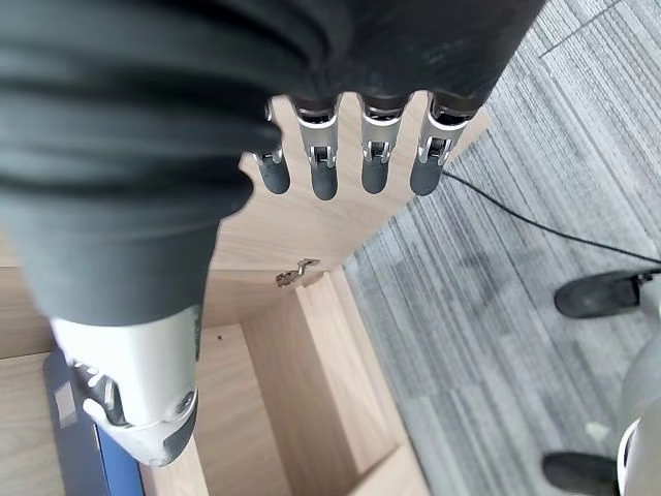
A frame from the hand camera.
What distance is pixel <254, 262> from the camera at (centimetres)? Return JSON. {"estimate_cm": 56.0}
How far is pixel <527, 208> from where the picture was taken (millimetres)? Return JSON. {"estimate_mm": 578}
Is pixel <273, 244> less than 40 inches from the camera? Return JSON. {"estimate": true}
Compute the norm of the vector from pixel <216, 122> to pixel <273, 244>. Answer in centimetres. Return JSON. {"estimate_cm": 48.0}
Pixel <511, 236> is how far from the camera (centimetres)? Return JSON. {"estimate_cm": 59.2}
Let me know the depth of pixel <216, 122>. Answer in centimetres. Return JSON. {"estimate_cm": 5.1}
